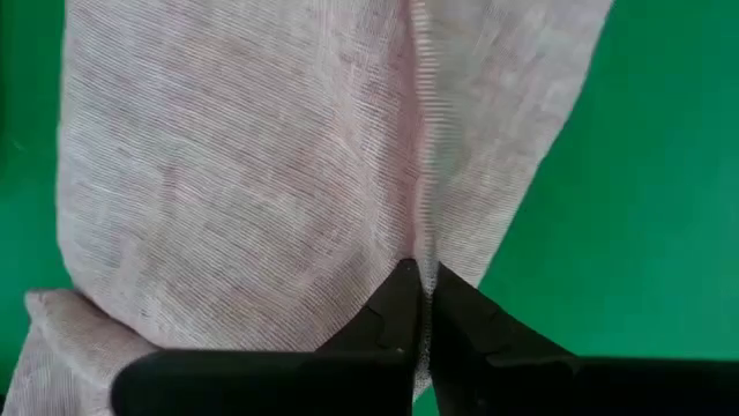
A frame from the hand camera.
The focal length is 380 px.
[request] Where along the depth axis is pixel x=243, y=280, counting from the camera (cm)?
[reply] 15.9cm or so.
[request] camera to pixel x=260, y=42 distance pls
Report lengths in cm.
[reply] Maybe 14.6cm.
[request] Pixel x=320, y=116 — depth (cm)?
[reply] The depth is 14.7cm.
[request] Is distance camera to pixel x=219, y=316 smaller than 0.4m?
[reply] yes
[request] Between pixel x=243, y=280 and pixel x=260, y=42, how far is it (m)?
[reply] Somewhere around 0.097m.
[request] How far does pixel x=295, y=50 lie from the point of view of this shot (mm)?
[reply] Maybe 143mm.
